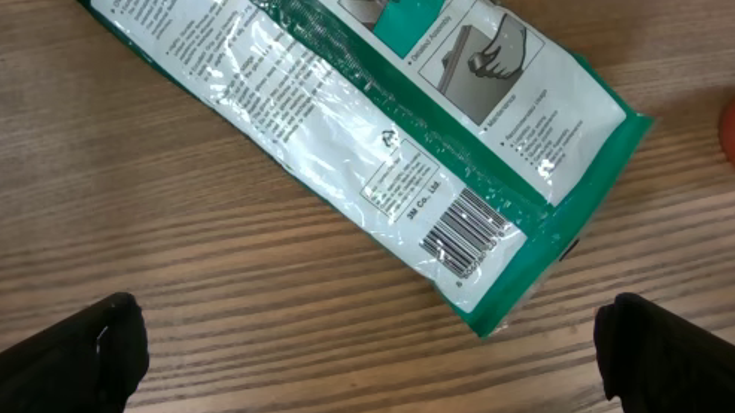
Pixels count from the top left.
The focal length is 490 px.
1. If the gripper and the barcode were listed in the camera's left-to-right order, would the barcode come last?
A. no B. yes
B
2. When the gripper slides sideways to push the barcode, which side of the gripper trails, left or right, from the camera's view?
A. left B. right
A
